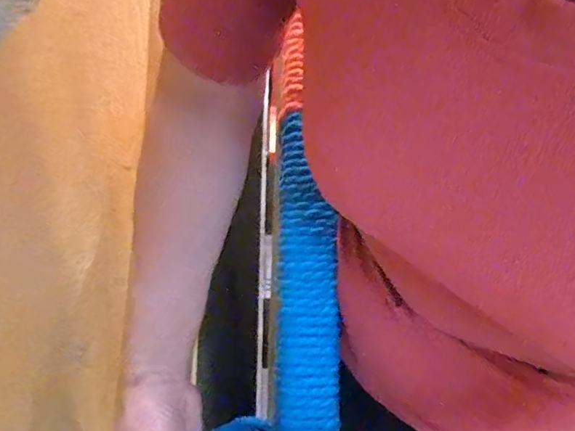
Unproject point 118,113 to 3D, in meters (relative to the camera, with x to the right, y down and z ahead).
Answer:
(-0.201, -0.122, 0.582)

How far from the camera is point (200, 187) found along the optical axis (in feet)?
1.20

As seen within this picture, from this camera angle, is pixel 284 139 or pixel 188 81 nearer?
pixel 188 81

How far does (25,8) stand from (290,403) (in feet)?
1.28

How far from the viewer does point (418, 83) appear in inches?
9.48

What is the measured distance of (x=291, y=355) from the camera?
0.38 metres

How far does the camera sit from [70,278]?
44.8 centimetres

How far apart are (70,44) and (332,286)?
343 mm

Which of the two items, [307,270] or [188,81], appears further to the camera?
[307,270]

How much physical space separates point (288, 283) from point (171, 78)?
17.9 cm

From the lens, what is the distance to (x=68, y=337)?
0.46m

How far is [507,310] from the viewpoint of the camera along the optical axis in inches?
9.45

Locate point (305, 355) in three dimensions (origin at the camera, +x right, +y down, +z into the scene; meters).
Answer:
(0.015, 0.112, 0.373)

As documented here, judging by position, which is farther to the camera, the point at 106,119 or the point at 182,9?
the point at 106,119

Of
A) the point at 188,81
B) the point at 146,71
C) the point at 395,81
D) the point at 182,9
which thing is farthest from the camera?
the point at 146,71

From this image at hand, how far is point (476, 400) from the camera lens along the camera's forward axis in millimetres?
319

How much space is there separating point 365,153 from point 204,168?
145mm

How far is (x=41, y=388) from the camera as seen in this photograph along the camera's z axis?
40.7cm

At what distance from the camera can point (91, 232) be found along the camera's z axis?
0.49 m

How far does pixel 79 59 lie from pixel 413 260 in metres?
0.40

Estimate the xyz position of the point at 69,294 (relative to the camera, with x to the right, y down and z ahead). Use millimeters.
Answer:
(-203, 75, 452)

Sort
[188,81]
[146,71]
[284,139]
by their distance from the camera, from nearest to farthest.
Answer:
[188,81]
[284,139]
[146,71]

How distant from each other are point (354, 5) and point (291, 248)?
0.20 meters
